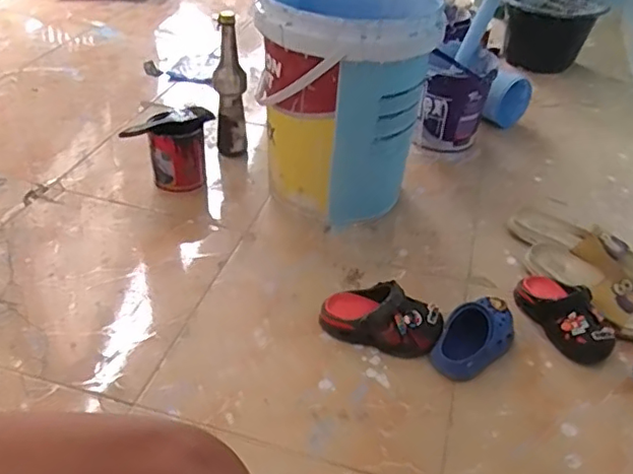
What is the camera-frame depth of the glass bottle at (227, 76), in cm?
119.7
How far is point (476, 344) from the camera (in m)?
0.826
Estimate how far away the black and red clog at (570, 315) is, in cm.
90.4
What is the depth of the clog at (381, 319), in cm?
87.1
